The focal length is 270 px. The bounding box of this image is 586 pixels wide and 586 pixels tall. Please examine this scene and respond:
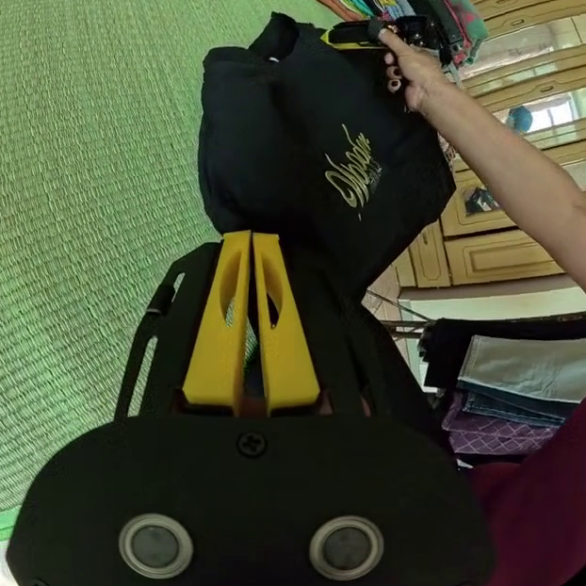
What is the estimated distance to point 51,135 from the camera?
140mm

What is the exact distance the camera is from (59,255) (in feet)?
0.529

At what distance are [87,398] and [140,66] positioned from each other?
1.154 ft

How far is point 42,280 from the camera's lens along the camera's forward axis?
151 mm

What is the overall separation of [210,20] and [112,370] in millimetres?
490

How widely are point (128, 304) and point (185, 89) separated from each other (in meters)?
0.259

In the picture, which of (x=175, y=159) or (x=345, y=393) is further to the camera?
(x=175, y=159)

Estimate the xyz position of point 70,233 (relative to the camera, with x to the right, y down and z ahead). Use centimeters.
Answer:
(-18.6, -4.3, 16.7)

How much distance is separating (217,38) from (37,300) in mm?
415

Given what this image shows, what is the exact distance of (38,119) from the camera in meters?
0.126

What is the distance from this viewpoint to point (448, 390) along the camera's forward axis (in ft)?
3.527

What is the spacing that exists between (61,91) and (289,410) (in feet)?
1.028

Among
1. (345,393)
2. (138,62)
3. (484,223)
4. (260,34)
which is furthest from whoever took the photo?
(484,223)

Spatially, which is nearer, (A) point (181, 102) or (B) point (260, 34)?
(A) point (181, 102)

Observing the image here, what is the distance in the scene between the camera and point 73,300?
17.2cm

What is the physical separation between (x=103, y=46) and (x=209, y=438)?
1.195 feet

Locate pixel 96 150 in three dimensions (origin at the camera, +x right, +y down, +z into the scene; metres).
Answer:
(-0.180, -0.127, 0.175)

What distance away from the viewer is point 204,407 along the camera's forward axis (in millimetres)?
65

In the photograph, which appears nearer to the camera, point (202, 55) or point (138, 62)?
point (138, 62)

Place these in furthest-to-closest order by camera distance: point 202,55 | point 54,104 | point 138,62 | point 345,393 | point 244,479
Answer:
point 202,55
point 138,62
point 54,104
point 345,393
point 244,479

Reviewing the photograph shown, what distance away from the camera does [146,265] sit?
22.0 cm

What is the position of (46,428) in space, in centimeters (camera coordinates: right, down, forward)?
(-19.8, 12.9, 14.7)

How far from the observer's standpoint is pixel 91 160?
0.567 feet
